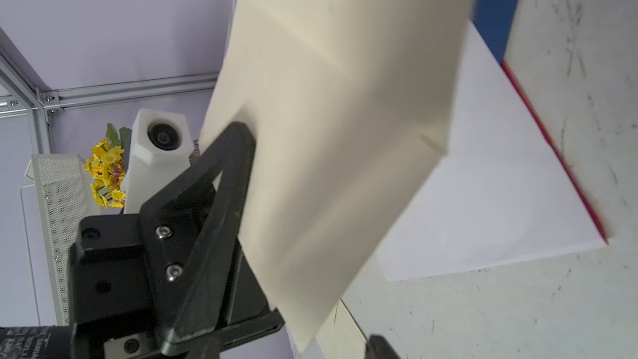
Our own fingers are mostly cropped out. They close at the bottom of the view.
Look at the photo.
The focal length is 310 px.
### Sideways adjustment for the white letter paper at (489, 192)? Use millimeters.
Right by 109 mm

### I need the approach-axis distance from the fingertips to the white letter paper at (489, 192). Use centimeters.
8.7 cm

